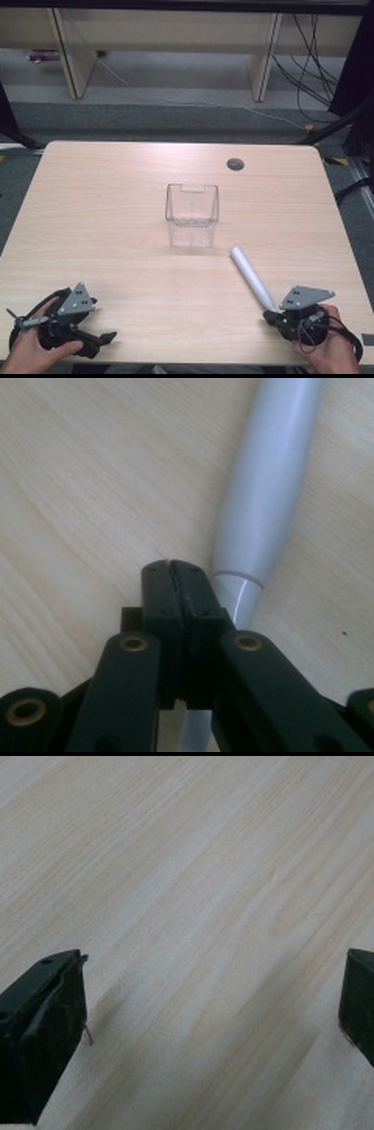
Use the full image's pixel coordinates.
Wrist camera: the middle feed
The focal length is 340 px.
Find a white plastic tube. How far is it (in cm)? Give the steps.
Position in the image: (267, 495)
Edge pixels: (229, 489), (294, 507)
Apparent span = √((294 − 229)² + (507 − 489)²) = 67 px
True span ≈ 2.4 cm
Depth = focal length × true span ÷ apparent span = 340 × 2.4 ÷ 67 = 12.2 cm
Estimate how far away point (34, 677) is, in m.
0.111
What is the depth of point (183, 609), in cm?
8.0
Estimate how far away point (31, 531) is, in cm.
13.1
